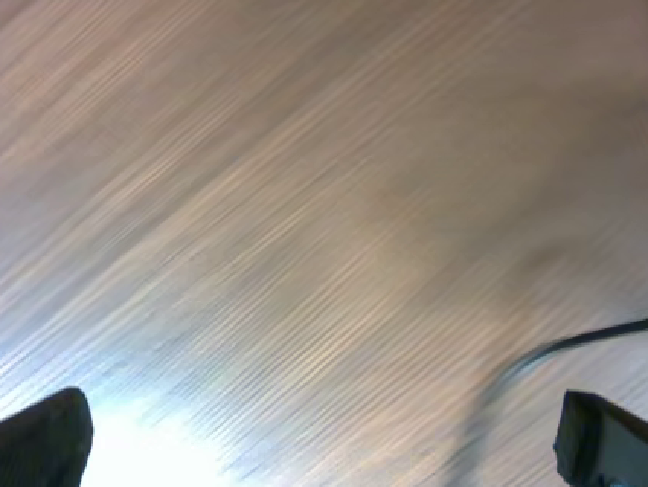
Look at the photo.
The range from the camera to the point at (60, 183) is 21.2 centimetres.
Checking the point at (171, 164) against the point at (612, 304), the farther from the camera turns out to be the point at (171, 164).
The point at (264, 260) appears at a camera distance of 19.4 centimetres.
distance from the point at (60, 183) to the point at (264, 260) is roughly 9.7 centimetres
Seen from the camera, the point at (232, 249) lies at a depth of 19.7 centimetres.
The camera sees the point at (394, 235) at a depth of 18.6 centimetres.
